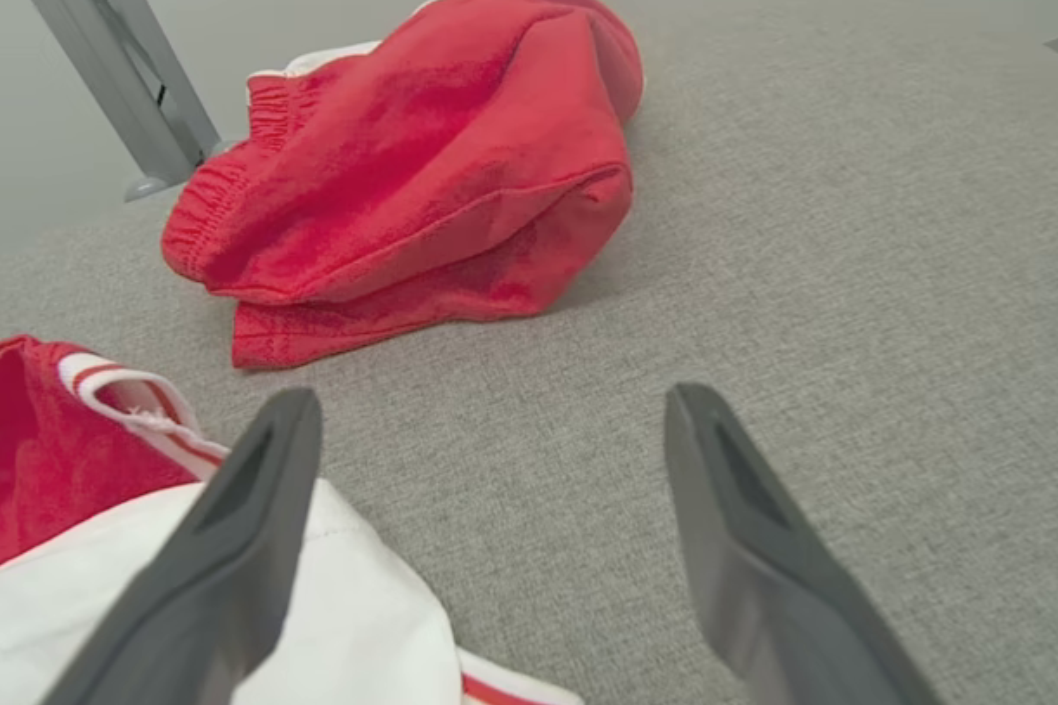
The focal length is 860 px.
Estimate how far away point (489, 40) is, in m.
0.256
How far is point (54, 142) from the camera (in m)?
0.633
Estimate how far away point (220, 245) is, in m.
0.240
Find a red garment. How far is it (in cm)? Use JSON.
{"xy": [416, 201], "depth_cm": 22.7}
